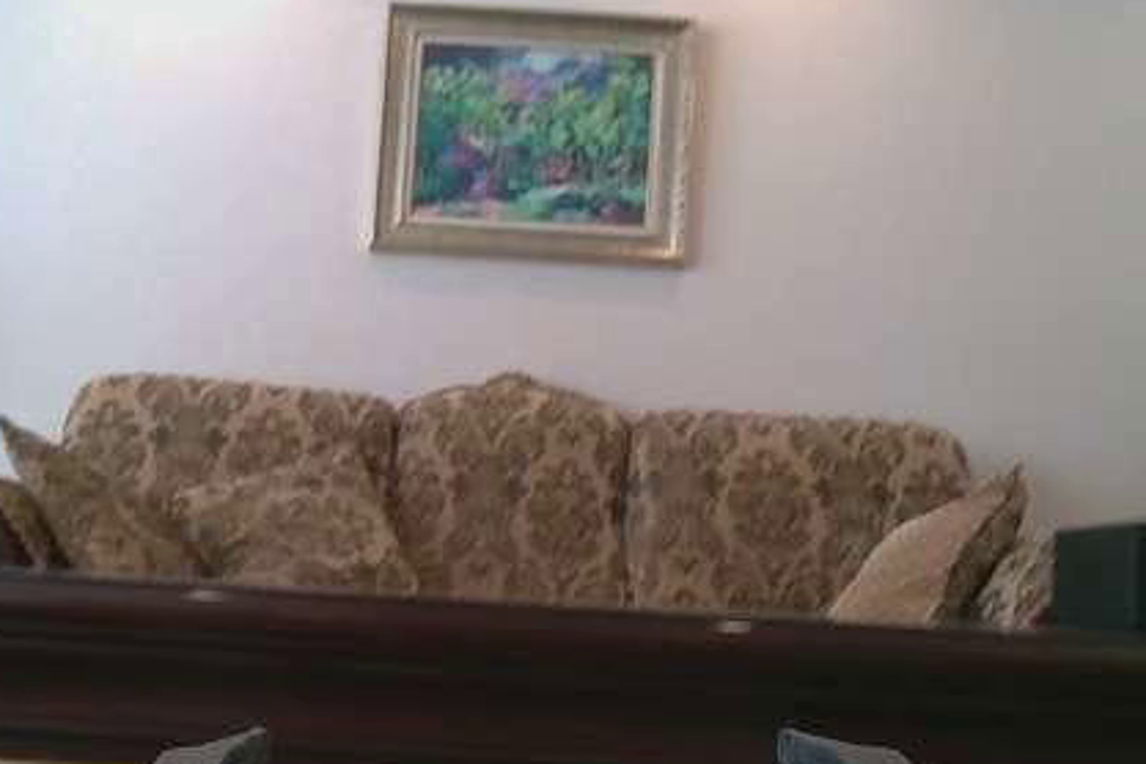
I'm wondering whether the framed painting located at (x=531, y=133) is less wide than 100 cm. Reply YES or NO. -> YES
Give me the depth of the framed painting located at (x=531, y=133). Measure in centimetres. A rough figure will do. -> 281 cm
